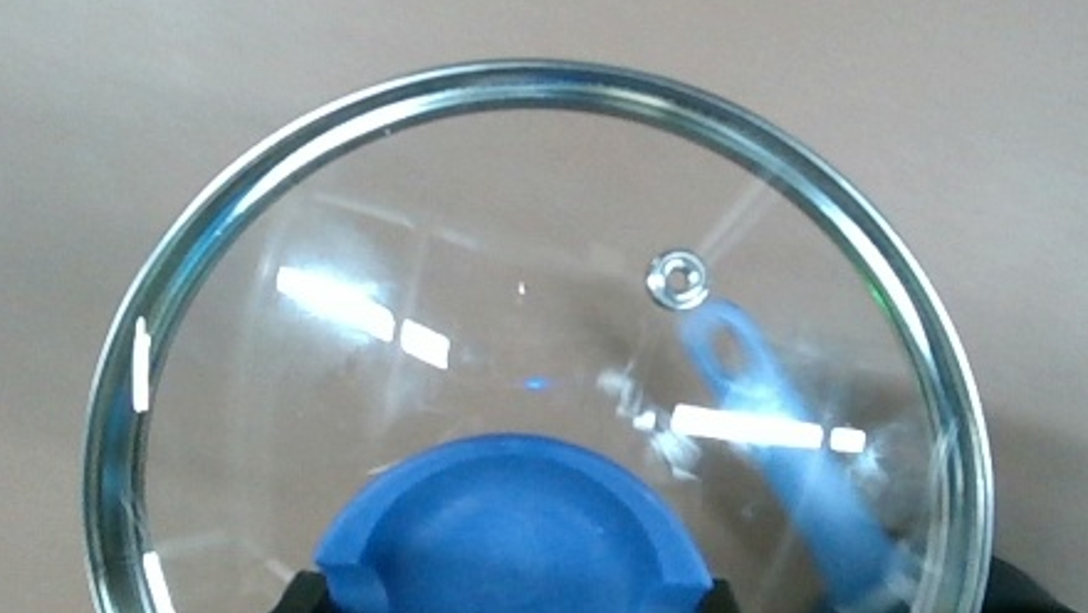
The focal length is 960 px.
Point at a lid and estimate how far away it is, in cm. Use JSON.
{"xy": [522, 438], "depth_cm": 14.0}
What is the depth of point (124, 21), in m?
0.48
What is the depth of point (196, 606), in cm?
20.4
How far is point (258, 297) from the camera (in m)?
0.24
